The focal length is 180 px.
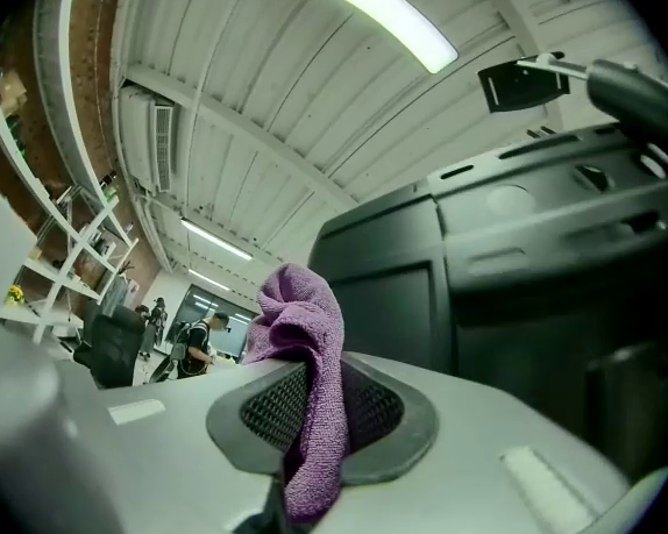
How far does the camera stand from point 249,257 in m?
2.471

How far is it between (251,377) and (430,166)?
1765mm

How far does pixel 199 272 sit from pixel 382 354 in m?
5.003

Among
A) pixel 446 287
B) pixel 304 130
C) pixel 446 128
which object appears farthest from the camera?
pixel 304 130

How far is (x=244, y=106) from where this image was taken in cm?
106.5

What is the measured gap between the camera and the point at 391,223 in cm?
27.1

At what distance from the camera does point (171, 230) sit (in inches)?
115.02

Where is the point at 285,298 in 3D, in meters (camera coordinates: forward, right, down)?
(0.122, -0.035, 0.023)

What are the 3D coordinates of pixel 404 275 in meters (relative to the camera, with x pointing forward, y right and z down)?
(0.200, 0.083, 0.010)

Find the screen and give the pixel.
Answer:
(511, 276)

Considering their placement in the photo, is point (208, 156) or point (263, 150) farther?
point (208, 156)

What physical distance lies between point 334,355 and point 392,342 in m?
0.086

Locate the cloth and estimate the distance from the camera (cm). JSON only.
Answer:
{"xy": [306, 356], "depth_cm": 9.5}

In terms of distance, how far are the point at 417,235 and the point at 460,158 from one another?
1586 mm

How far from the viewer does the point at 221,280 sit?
400.1cm

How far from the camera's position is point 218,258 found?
3557 millimetres

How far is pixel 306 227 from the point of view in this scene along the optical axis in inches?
89.99

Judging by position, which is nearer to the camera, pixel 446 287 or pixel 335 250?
pixel 446 287

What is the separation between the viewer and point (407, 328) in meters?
0.161
